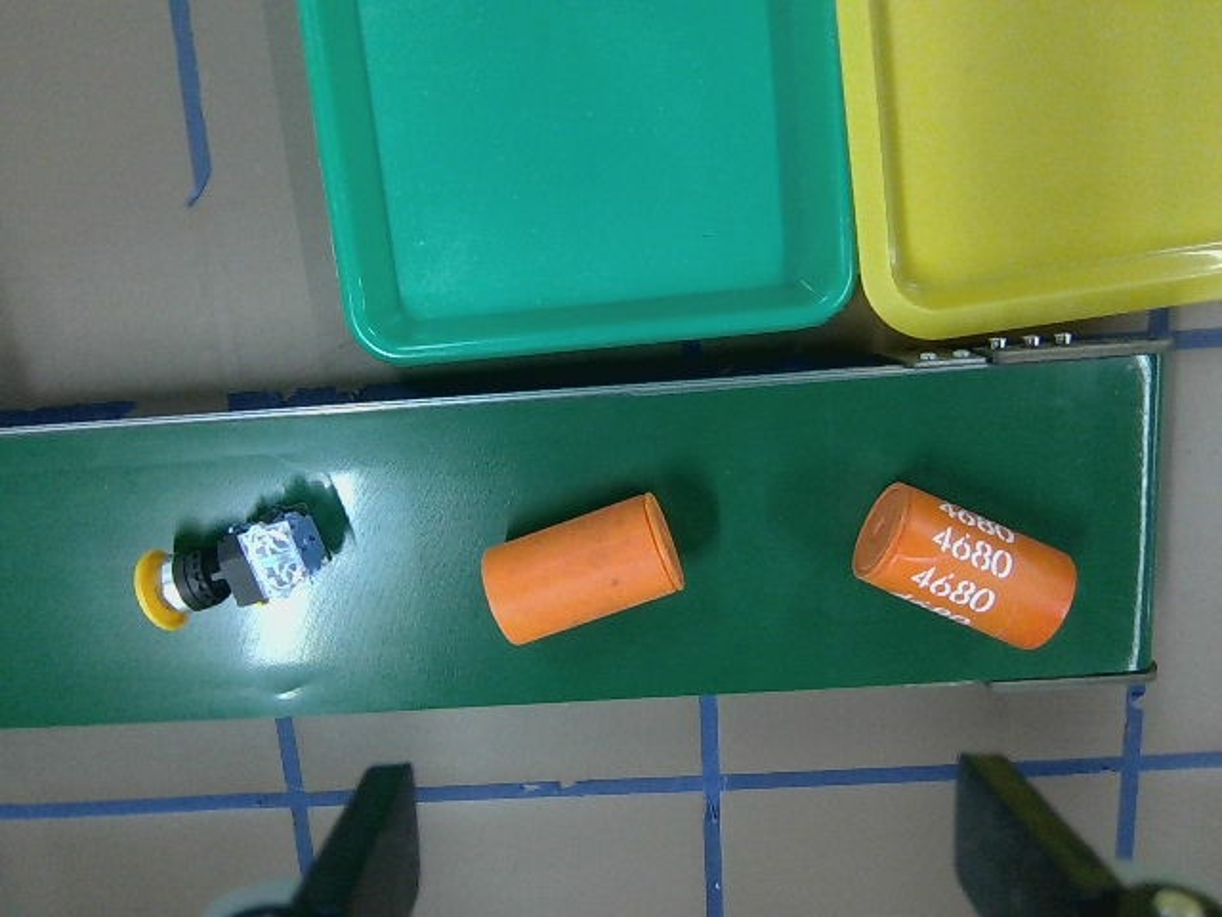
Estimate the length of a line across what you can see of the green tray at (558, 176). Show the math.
True size ~ 24.8 cm
Edges: (325, 185), (844, 139)
Size in pixels = sqrt((844 - 325)**2 + (185 - 139)**2) = 521 px
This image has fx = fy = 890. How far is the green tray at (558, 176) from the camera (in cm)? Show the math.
Distance from the camera = focal length * true size / size in pixels = 890 * 24.8 / 521 = 42.4 cm
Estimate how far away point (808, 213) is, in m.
0.437
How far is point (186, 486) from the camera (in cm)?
41.5
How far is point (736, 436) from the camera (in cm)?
40.1
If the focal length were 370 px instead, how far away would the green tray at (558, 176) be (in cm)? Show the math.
Distance from the camera = focal length * true size / size in pixels = 370 * 24.8 / 521 = 17.6 cm
